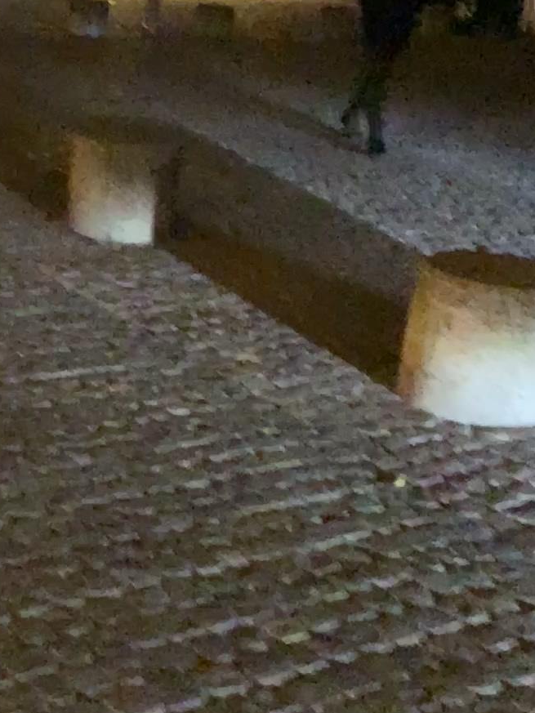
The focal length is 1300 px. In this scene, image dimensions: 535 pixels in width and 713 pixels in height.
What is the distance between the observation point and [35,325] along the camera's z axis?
440 cm

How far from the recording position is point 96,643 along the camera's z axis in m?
2.54

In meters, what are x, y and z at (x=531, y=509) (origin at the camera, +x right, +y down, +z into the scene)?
(0.68, 0.40, 3.47)

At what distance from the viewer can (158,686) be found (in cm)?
243

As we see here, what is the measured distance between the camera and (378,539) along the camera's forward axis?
317 cm

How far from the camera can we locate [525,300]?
12.9 feet

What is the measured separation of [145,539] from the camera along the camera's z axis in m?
2.99

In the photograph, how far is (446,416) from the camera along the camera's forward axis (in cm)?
401

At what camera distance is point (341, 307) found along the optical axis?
4.94 metres

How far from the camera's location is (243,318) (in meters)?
4.81
